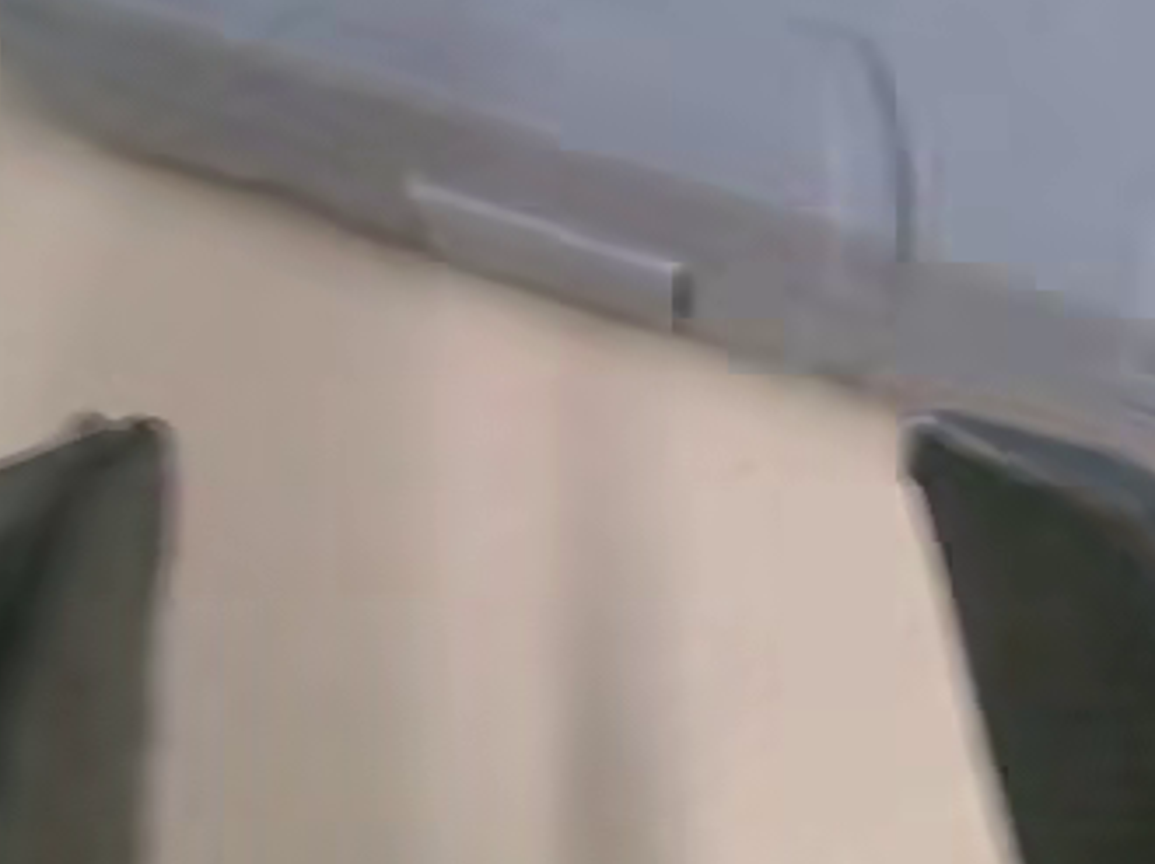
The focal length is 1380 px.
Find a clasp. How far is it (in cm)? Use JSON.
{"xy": [551, 253], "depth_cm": 18.6}
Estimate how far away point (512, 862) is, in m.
0.166
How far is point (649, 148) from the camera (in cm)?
16.5
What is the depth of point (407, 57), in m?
0.175
